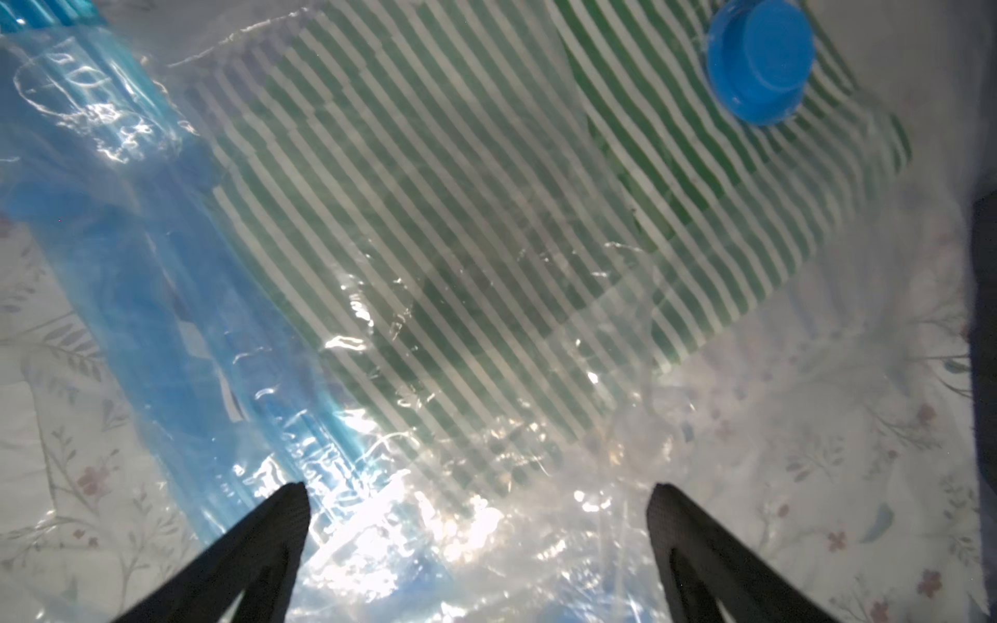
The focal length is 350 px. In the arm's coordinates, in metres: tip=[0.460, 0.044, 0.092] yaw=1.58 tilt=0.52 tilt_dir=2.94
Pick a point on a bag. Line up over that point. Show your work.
Bag: pixel (702, 420)
Where the gripper would land: (470, 435)
Gap right in the image ≈ 0.125 m
Gap up in the image ≈ -0.001 m
Image right, in the arm's axes = (cos(yaw), sin(yaw)) = (cos(1.58), sin(1.58)) = (-0.009, 1.000)
Image up, in the arm's axes = (-sin(yaw), cos(yaw)) = (-1.000, -0.009)
Move = gap right · image right + gap up · image up = 0.125 · (-0.009, 1.000) + (-0.001) · (-1.000, -0.009) = (0.000, 0.125) m
Goal = tip + move = (0.460, 0.044) + (0.000, 0.125) = (0.460, 0.169) m
Length of the move = √(0.000² + 0.125²) = 0.125 m
Lined up already (within 0.02 m)? 0.125 ≥ 0.02, so no
